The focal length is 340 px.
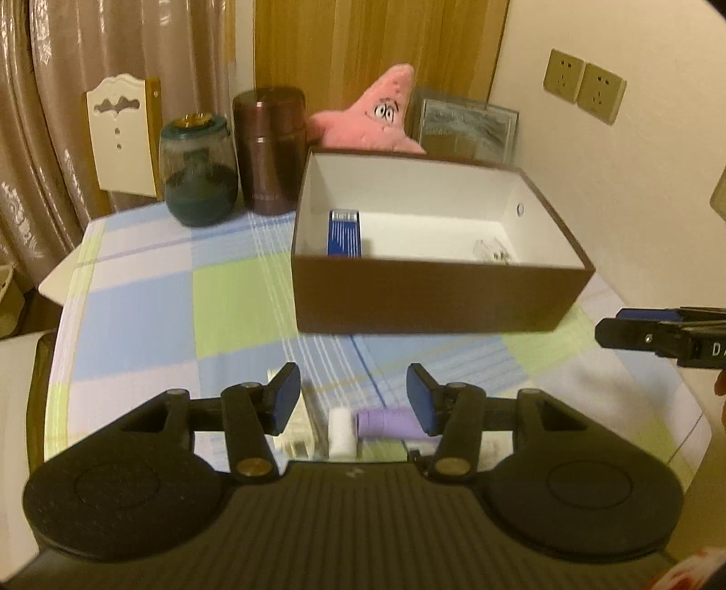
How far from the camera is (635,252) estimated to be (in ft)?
1.391

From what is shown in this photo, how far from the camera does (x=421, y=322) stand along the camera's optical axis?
37.3 cm

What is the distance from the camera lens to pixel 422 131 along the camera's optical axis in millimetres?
604

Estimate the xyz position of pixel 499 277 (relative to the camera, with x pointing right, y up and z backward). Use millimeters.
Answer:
(146, 10, -320)

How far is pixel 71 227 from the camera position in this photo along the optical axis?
1138 millimetres

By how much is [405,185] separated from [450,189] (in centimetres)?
7.6

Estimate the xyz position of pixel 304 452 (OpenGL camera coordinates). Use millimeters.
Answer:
(-45, -149, -279)

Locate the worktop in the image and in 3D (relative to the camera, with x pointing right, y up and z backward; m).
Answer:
(136, 318), at (-0.277, -0.039, -0.366)

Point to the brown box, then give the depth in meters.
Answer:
(431, 300), 0.343 meters

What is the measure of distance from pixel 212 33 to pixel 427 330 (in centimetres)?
133.5

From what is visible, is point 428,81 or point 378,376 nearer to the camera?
point 378,376

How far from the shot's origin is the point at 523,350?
0.386 meters

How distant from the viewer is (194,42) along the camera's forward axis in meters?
0.913

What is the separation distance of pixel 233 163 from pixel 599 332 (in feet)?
1.711

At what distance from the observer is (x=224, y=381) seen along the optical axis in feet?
1.080

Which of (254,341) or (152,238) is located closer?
(254,341)

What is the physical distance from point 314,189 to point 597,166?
0.495m

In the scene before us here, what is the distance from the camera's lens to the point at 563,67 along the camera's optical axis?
432 millimetres

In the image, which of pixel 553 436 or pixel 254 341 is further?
pixel 254 341
